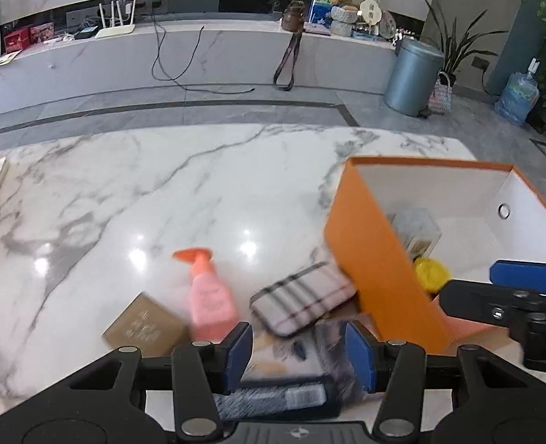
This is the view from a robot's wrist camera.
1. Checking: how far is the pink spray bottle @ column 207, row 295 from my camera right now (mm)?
285 millimeters.
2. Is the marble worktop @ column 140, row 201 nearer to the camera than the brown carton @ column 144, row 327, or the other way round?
The brown carton.
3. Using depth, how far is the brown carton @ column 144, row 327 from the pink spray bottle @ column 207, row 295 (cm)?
6.2 centimeters.
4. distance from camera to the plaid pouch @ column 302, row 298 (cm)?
31.2 centimeters.
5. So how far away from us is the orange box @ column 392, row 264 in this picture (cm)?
26.6 centimeters.
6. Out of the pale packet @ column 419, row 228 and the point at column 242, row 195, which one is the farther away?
The point at column 242, row 195.
